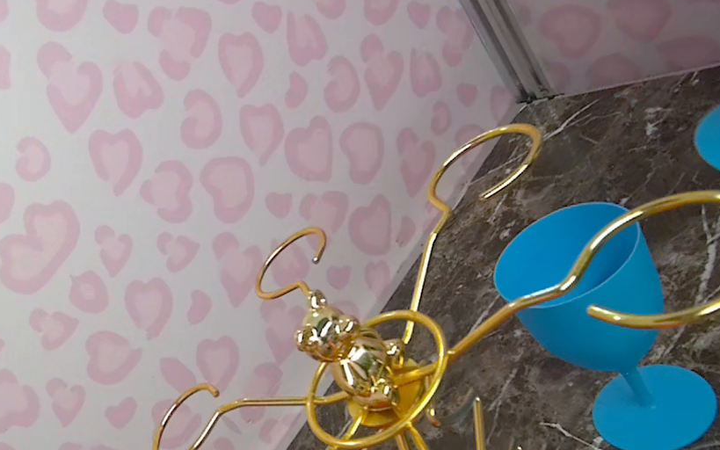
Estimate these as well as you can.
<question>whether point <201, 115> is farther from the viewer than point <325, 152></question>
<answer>nope</answer>
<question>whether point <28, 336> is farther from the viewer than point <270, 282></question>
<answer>nope</answer>
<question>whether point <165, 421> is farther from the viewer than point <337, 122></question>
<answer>nope</answer>
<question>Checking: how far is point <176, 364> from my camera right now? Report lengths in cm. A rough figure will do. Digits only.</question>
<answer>64</answer>
